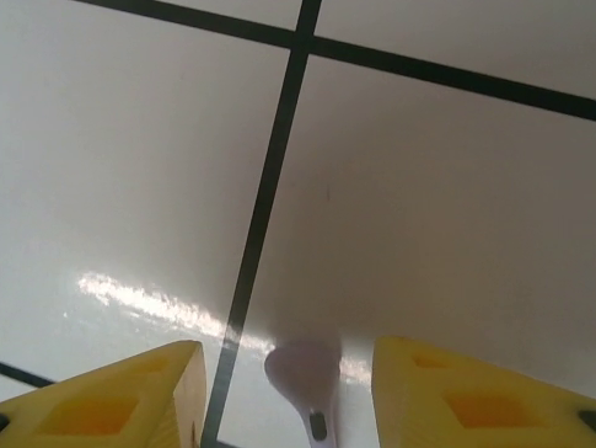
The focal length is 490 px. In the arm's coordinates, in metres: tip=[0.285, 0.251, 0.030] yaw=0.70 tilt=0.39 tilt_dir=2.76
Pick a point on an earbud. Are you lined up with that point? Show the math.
Earbud: at (305, 395)
Where the gripper would land: (303, 324)
Error right in the image ≈ 0.000 m
Error up in the image ≈ -0.017 m
Image right, in the arm's axes = (cos(yaw), sin(yaw)) = (cos(0.70), sin(0.70)) = (0.765, 0.644)
Image up, in the arm's axes = (-sin(yaw), cos(yaw)) = (-0.644, 0.765)
Move = error right × image right + error up × image up = 0.000 × (0.765, 0.644) + (-0.017) × (-0.644, 0.765) = (0.011, -0.013) m
New position = tip + move = (0.285, 0.251) + (0.011, -0.013) = (0.296, 0.238) m
Distance to move = √(0.011² + (-0.013)²) = 0.017 m
Lined up (within 0.02 m)? 0.017 < 0.02, so yes
